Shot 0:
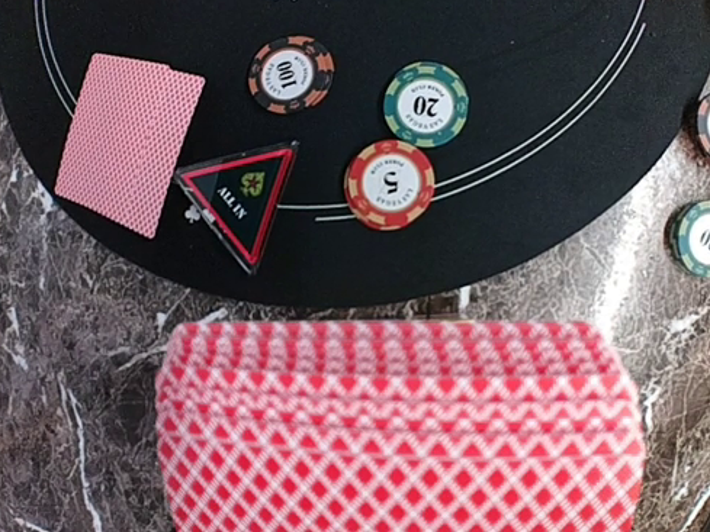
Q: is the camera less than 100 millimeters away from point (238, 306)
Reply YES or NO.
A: NO
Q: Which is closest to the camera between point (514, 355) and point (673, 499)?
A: point (514, 355)
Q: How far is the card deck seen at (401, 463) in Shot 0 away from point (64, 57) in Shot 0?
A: 314 millimeters
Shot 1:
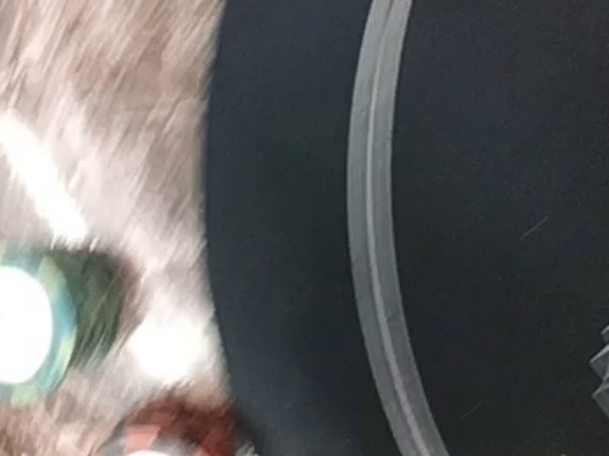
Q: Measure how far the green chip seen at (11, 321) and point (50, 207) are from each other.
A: 43 millimeters
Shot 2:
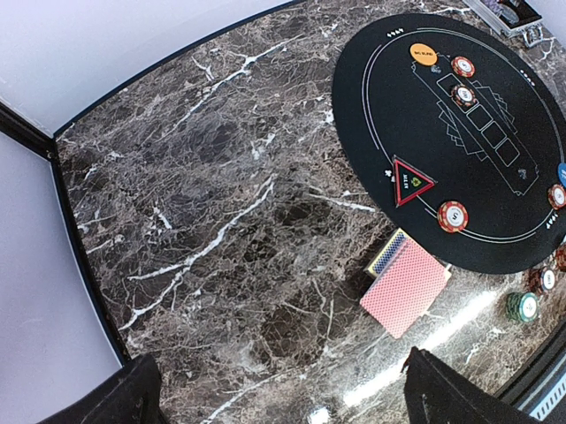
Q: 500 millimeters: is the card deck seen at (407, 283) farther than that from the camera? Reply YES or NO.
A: NO
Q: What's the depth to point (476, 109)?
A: 393 millimeters
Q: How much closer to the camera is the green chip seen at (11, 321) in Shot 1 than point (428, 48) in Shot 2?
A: 281 millimeters
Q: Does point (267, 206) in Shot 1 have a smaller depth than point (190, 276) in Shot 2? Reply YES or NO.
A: YES
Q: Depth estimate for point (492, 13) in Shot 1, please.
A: 161 millimeters
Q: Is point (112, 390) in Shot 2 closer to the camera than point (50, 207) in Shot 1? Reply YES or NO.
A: YES
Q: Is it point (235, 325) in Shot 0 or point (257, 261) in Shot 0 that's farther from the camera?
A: point (257, 261) in Shot 0
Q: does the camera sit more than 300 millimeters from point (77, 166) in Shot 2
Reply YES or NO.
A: YES
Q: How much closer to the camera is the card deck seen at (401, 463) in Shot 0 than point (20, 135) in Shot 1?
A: 118 millimeters
